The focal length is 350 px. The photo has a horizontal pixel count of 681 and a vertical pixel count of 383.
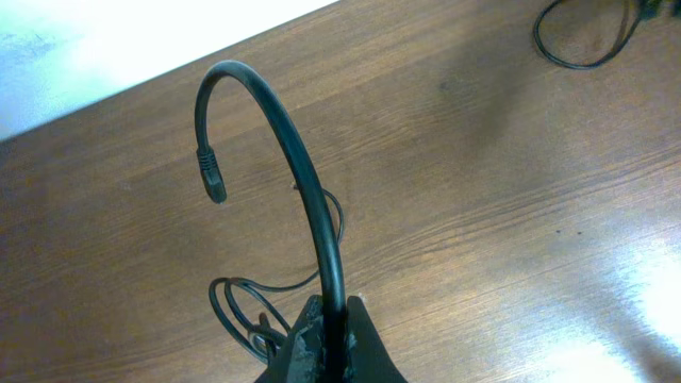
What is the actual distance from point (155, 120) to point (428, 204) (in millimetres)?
441

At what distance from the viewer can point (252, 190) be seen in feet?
1.66

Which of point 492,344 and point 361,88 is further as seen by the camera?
point 361,88

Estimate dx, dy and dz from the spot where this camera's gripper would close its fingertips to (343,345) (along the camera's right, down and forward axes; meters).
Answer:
(0.001, 0.002, -0.014)

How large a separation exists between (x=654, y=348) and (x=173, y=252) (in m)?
0.64

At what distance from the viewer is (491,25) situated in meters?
0.51

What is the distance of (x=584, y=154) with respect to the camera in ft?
1.52

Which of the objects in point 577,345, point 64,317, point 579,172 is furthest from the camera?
point 64,317

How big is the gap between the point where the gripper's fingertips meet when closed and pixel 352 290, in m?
0.38

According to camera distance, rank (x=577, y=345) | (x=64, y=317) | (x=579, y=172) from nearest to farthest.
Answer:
(x=577, y=345) → (x=579, y=172) → (x=64, y=317)

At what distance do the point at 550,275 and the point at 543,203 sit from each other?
93 millimetres

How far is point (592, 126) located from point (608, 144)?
0.103 feet

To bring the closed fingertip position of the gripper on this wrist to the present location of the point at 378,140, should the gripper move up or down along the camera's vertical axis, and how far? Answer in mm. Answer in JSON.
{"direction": "up", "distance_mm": 108}

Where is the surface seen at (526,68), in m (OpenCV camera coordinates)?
(0.267, -0.178, 0.495)

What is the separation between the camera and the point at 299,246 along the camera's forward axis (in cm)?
48.5

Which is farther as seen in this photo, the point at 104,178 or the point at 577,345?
the point at 104,178

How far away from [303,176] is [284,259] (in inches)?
15.98

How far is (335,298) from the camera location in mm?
89

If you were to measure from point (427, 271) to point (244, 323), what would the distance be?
0.26 m

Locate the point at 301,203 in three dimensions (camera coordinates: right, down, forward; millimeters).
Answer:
(-57, 17, 496)

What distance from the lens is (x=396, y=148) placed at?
49.5cm

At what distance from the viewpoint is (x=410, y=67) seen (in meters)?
0.52

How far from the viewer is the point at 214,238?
19.73 inches

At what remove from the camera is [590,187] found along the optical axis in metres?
0.46

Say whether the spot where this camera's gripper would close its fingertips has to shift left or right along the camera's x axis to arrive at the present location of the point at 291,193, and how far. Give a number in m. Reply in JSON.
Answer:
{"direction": "left", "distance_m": 0.072}

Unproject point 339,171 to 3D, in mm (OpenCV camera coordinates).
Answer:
(-2, -29, 498)

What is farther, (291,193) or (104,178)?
(104,178)
